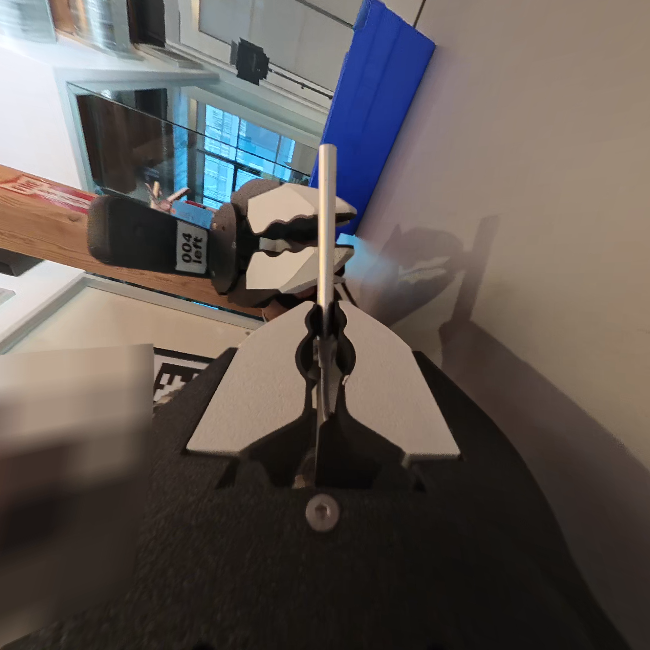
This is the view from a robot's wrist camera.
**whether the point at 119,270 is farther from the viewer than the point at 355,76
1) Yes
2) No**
1) Yes

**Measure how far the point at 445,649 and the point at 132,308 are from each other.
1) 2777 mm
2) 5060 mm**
1) 2777 mm

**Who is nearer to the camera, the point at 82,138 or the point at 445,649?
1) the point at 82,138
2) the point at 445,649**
2) the point at 445,649

